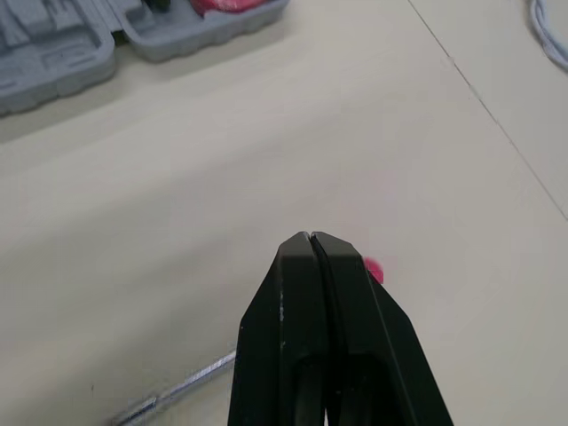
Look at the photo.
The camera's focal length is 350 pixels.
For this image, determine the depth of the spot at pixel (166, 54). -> 21.6 centimeters
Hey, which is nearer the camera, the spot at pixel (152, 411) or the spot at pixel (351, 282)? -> the spot at pixel (351, 282)
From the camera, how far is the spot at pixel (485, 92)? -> 29.5 centimeters
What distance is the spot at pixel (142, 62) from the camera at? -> 21.5 centimeters
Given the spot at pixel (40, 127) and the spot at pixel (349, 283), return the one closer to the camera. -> the spot at pixel (349, 283)
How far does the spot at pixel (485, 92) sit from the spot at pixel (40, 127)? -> 33.3 centimeters
